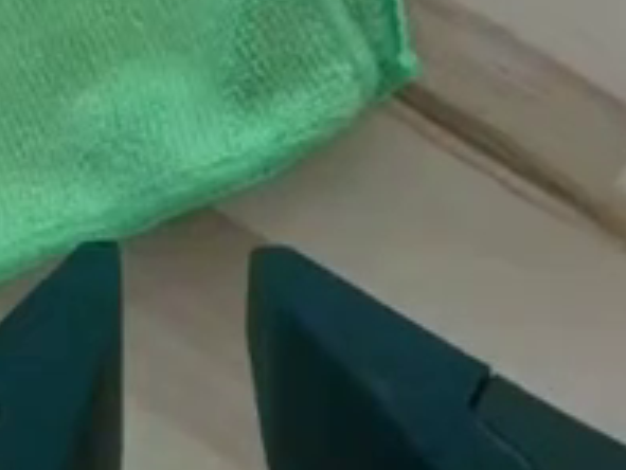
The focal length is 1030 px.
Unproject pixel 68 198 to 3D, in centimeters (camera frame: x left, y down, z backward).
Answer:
(5.1, -0.7, -21.0)

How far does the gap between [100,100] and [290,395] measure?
5.07 inches

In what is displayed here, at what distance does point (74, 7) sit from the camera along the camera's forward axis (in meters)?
0.207

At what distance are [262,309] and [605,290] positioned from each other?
0.119m

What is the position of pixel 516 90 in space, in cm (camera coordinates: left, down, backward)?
(-3.7, -2.8, -20.4)

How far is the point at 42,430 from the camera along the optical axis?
2.58 inches

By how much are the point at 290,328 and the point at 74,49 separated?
134 mm

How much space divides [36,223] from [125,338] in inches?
1.19

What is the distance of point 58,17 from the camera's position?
0.683 ft

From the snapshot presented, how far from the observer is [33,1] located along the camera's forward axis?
208 millimetres

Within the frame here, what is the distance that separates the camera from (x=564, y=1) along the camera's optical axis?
201 mm

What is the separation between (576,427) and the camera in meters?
0.075

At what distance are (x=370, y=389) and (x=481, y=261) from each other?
13.4 cm

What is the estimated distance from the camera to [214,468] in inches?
8.60

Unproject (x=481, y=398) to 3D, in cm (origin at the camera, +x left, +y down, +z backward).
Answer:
(-1.1, 1.1, -7.7)

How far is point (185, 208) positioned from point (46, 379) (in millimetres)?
134

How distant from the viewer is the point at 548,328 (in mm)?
209

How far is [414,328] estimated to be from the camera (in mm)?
89
